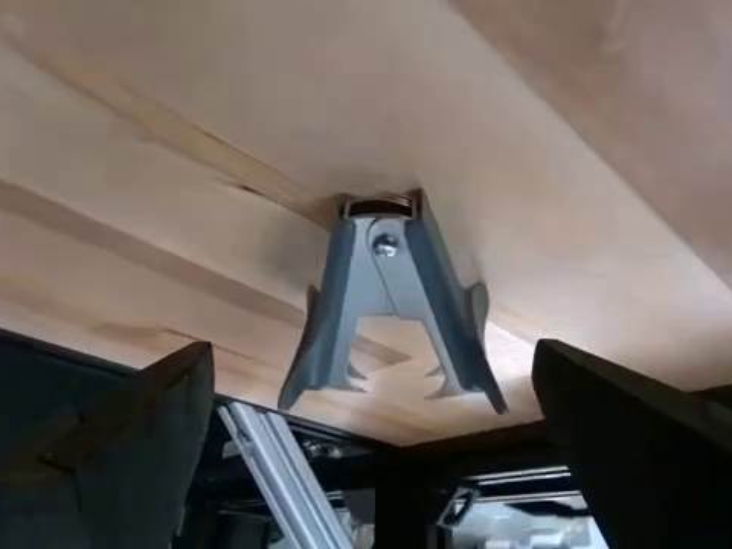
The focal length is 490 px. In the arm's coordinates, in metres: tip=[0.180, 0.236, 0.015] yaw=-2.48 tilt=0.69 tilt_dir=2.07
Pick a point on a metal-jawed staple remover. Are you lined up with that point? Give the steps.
Metal-jawed staple remover: pixel (389, 275)
Spot straight below the gripper: (388, 295)
Error right in the picture: about 0.000 m
Error up in the picture: about 0.006 m
Picture right, in the arm's axes = (cos(yaw), sin(yaw)) = (cos(-2.48), sin(-2.48)) = (-0.789, -0.614)
Picture up, in the arm's axes = (-sin(yaw), cos(yaw)) = (0.614, -0.789)
Move = error right * picture right + error up * picture up = 0.000 * (-0.789, -0.614) + 0.006 * (0.614, -0.789) = (0.004, -0.005) m
Goal = tip + move = (0.180, 0.236) + (0.004, -0.005) = (0.184, 0.231) m
Length of the move = sqrt(0.004^2 + (-0.005)^2) = 0.006 m
Lined up (within 0.02 m)? 0.006 < 0.02, so yes
